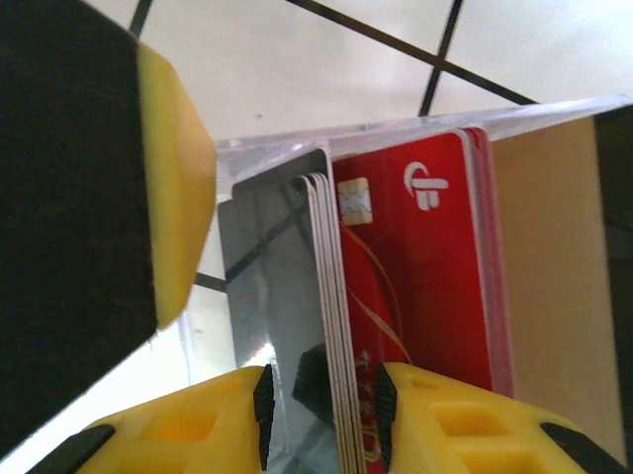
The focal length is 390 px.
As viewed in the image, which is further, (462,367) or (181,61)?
(181,61)

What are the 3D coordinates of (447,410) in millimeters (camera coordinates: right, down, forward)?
(23, 30, 69)

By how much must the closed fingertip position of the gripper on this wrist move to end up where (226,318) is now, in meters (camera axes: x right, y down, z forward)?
(-0.031, -0.009, 0.036)

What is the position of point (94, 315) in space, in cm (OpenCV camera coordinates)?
(-2.5, 0.8, 4.3)

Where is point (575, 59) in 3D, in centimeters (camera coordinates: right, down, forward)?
(10.3, -7.2, 15.4)

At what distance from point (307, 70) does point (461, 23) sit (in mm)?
63

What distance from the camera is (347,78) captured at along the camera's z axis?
13.6cm

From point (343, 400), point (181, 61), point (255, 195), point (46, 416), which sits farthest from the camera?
point (181, 61)

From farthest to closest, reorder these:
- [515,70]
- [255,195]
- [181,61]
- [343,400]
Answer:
[515,70], [181,61], [255,195], [343,400]

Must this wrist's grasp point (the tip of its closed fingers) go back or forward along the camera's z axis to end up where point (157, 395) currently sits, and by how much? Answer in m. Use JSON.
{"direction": "forward", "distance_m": 0.032}

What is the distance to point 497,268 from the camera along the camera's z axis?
79mm

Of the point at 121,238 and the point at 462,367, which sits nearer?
the point at 121,238

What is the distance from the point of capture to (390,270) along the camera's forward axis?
0.088 meters

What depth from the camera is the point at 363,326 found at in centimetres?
9.0

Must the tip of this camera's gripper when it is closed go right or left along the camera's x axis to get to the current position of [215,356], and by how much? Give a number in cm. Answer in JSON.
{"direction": "left", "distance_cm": 3.5}

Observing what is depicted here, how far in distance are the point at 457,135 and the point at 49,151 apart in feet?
0.223

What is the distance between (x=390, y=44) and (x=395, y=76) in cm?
1.1

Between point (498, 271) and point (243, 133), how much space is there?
8.9cm

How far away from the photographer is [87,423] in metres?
0.121

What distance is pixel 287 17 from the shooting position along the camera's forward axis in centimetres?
13.1

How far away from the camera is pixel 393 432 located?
80 mm

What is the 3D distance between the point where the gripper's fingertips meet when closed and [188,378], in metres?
0.056

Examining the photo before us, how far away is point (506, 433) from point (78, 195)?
2.71 inches

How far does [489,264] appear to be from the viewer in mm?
78

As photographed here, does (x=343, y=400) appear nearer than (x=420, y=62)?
Yes

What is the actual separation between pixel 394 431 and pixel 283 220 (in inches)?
1.95

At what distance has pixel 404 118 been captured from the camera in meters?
0.140
